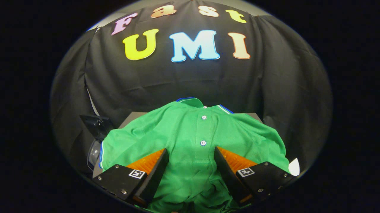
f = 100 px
Give the depth of the surface at [168, 53] relative to the camera.
about 57.6 centimeters
Next: the surface at [187, 40] or the surface at [155, 78], which is closer to the camera?
the surface at [187, 40]
Report the point-to-point distance between the surface at [124, 68] and the surface at [260, 83].
about 114.2 centimeters
Give me the range from the camera to the surface at [258, 77].
about 64.5 centimeters
How far is the surface at [121, 105] to the surface at [258, 77]?
about 122.4 centimeters
Depth of the surface at [124, 68] from the viewer?
about 56.9 centimeters
